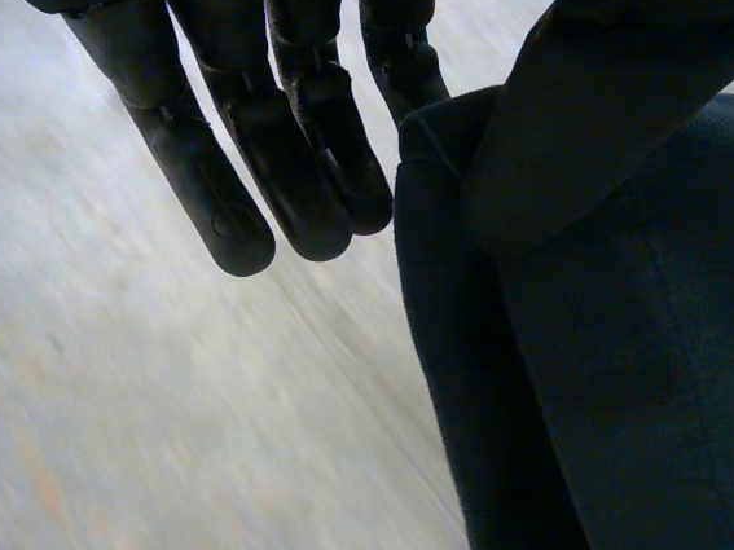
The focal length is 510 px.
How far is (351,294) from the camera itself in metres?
0.686

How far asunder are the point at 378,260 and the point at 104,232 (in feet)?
1.230

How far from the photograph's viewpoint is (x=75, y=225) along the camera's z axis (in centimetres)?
69.2

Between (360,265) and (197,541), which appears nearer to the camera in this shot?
(197,541)

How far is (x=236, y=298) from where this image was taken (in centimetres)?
67.1

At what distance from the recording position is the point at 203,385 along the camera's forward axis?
621 millimetres

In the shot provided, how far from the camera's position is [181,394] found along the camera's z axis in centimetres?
61.5

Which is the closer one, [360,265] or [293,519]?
[293,519]

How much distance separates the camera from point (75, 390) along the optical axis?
23.93 inches

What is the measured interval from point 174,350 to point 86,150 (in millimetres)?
341

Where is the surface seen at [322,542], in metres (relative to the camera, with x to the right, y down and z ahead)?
(-0.048, 0.295, 0.562)

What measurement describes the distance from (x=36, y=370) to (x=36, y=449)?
0.302 ft

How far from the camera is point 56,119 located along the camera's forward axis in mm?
760

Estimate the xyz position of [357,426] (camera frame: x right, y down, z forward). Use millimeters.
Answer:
(-11, 182, 616)

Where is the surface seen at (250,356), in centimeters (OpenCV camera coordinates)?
(-14.5, 10.2, 64.1)

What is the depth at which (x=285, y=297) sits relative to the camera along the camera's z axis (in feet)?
2.223

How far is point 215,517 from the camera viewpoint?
0.565 m

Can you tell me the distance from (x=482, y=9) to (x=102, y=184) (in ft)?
2.426

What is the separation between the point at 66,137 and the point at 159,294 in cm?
29.9

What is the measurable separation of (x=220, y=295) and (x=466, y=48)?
61.7 centimetres
